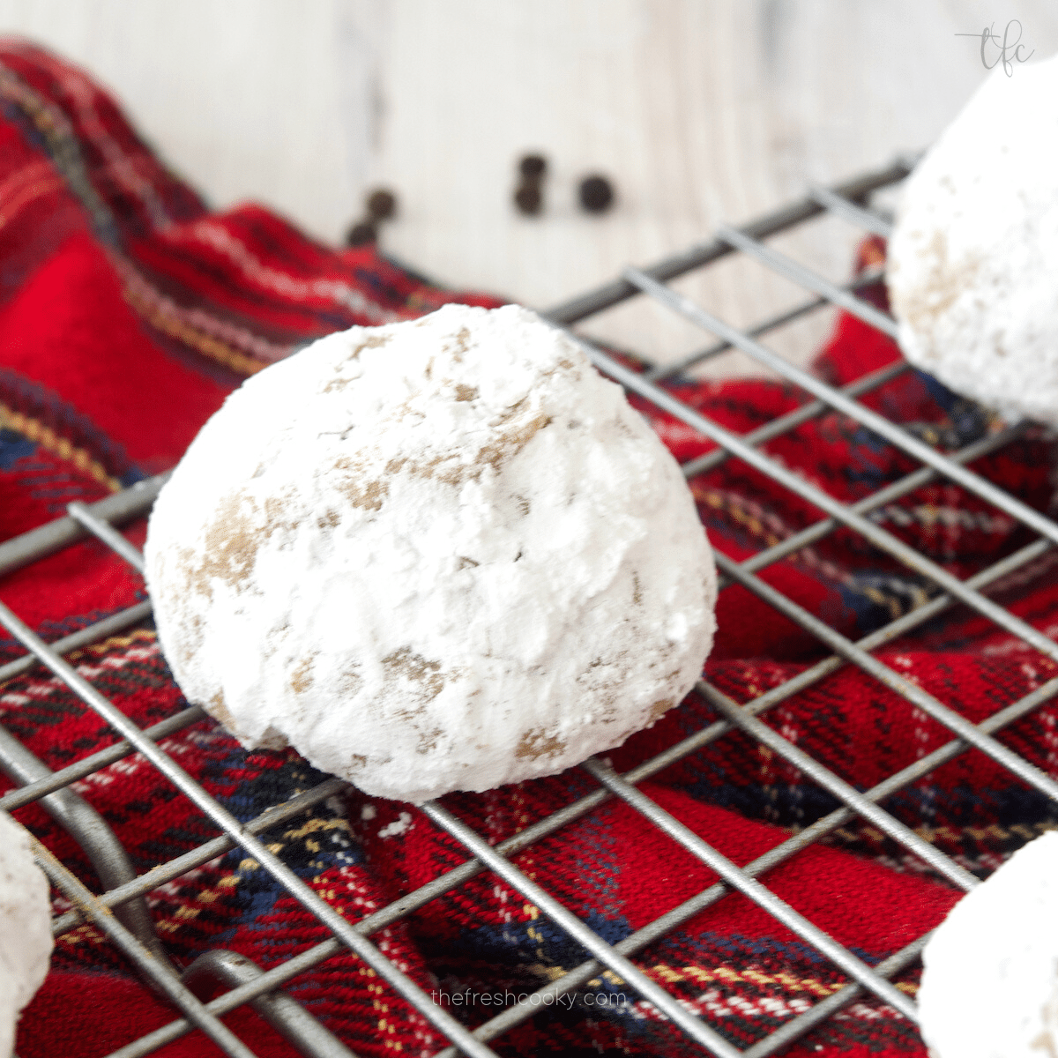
- Checking: how far is the powdered sugar cookie @ (433, 559) from my camera right now, in inches? Round it.
= 5
- Let me know whether the powdered sugar cookie @ (433, 559) exceeds 0.7 in in width.
= yes
